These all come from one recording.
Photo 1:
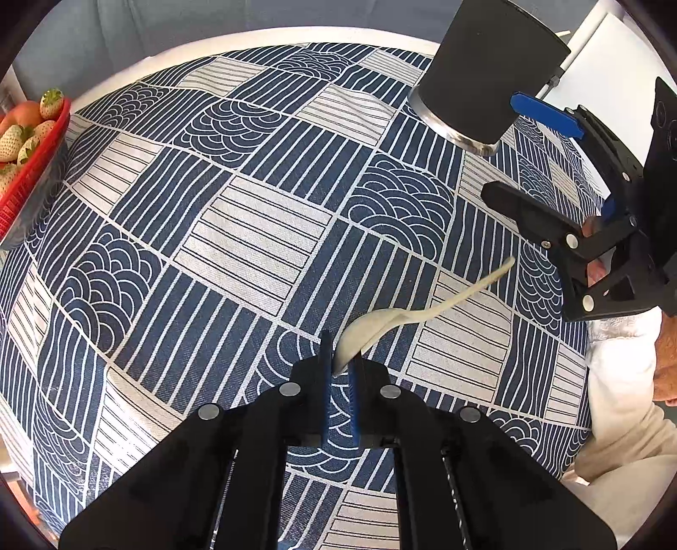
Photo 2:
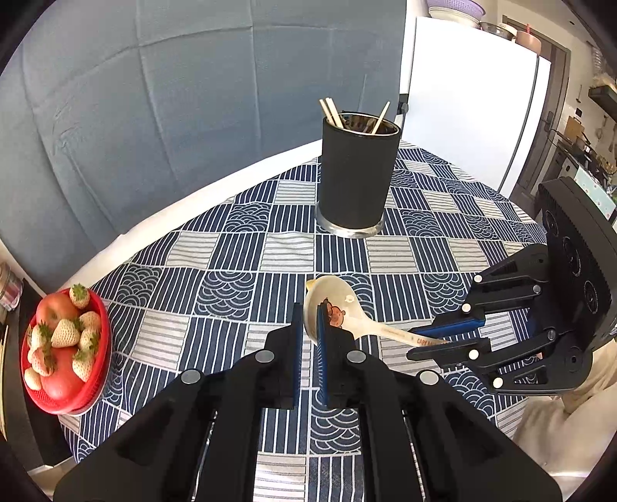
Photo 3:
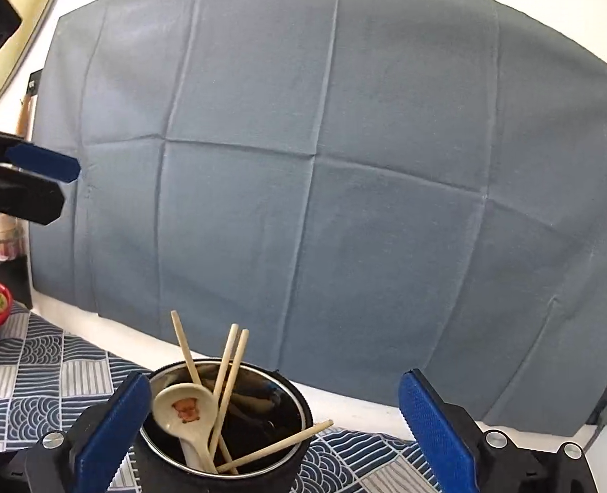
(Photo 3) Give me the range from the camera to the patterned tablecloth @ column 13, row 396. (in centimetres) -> 23.4 centimeters.
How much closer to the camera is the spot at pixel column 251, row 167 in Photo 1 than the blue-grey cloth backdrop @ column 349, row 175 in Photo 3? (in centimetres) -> 19.8 centimeters.
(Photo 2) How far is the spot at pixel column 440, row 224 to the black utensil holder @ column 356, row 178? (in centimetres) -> 20.9 centimeters.
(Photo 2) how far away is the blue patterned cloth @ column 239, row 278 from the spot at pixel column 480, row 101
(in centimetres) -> 90.6 centimeters.
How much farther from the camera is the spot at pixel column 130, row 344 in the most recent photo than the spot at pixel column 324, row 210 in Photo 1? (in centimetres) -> 27.2 centimeters.
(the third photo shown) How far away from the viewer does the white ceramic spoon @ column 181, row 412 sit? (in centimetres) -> 15.8 centimeters.
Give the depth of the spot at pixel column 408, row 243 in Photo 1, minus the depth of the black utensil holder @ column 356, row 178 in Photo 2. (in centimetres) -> -12.5 centimeters.
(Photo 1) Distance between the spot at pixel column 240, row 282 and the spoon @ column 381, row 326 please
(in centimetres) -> 8.1 centimeters.
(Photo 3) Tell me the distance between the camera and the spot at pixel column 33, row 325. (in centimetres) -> 38.3 centimeters.
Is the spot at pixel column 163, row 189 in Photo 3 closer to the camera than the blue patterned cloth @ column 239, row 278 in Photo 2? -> No.
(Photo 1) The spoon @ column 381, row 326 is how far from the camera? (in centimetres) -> 13.8 centimeters.
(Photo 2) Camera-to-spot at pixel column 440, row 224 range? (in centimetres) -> 38.4 centimeters.
